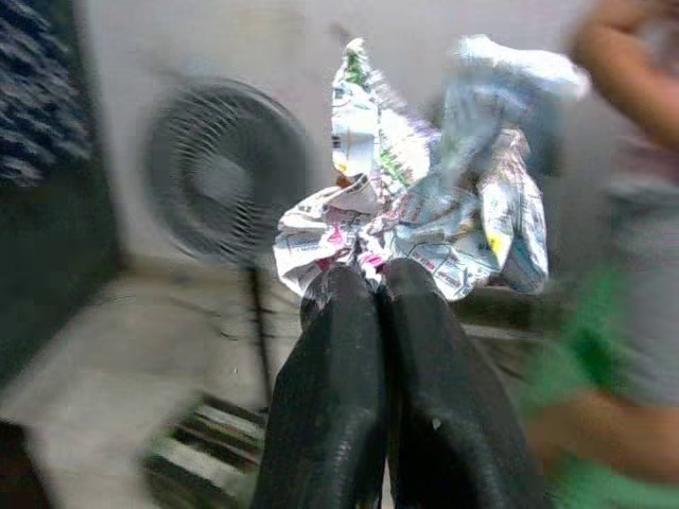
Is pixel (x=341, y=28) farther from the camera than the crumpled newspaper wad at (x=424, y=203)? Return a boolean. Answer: True
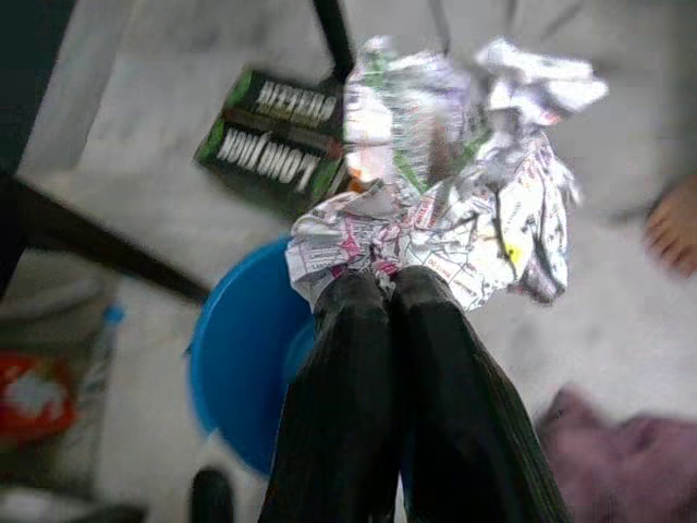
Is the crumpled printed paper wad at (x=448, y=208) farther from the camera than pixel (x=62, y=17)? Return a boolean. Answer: False
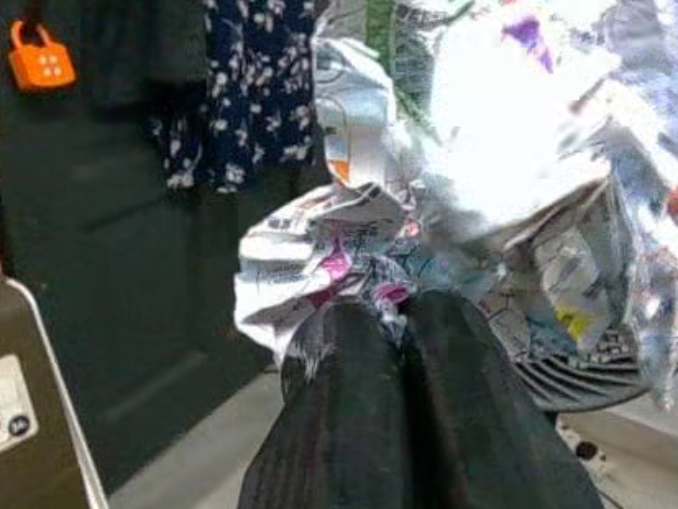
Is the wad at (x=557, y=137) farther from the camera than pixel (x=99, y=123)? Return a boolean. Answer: False
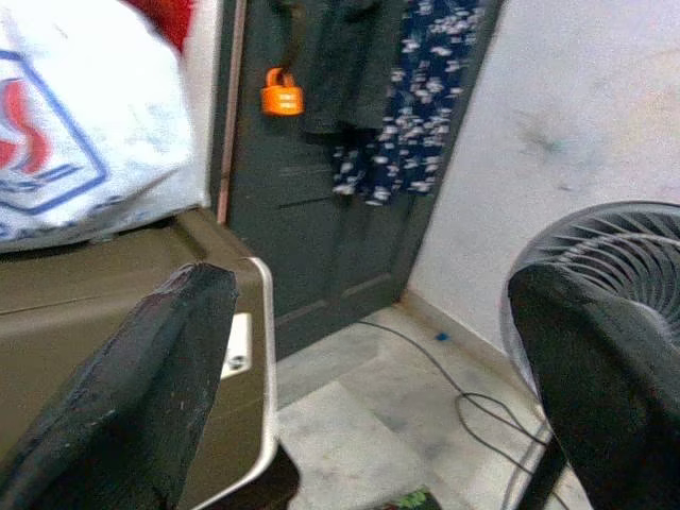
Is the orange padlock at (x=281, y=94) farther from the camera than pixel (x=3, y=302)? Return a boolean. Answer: True
